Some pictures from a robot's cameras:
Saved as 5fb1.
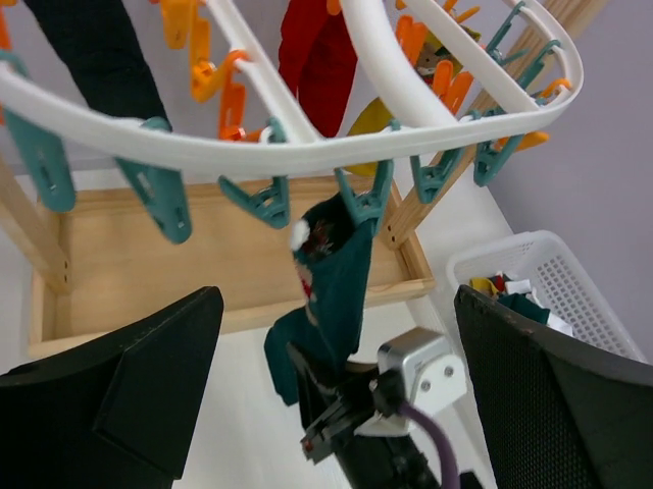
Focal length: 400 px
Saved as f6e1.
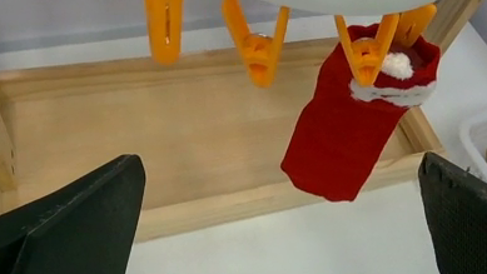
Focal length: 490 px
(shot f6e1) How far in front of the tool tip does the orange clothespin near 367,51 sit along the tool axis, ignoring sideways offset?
11.6 cm along the approach axis.
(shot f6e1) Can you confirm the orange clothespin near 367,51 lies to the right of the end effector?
Yes
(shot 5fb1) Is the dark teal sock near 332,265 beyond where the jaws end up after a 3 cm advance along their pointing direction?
Yes
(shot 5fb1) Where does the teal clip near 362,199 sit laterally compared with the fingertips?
It comes to 1.6 cm to the right.
